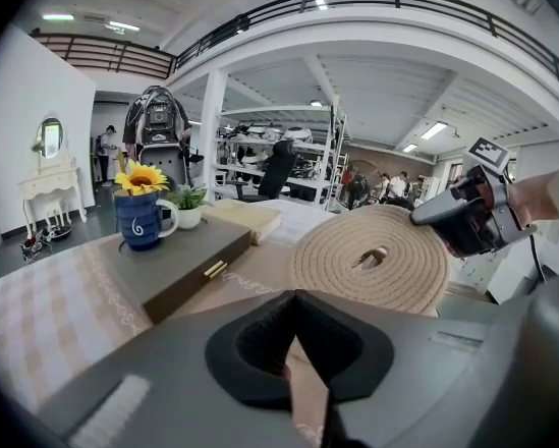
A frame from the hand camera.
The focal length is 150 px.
The scene depth at point 160,277 is 0.17 meters.
From the viewpoint of this photo, point 407,109 is 2.08 meters away.
The scene depth at point 263,74 is 2.26 meters.
Point 222,140 and point 292,94 sit about 2.28 meters from each other.
The camera is separated from point 292,94 by 2.95 meters.
Measured from the camera, the farther of point 222,140 and point 364,224 is point 222,140.
Point 184,263 sits 0.21 meters from the camera.
Measured point to point, point 160,277 and point 407,109 are 4.21 meters apart.
